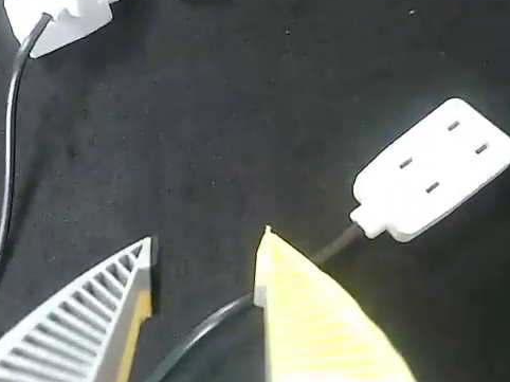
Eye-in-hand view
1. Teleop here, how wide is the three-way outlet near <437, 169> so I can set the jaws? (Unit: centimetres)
2.8 centimetres
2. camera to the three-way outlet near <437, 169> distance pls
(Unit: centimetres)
Close to 15.2 centimetres.
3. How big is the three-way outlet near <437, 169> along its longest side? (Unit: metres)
close to 0.052 metres
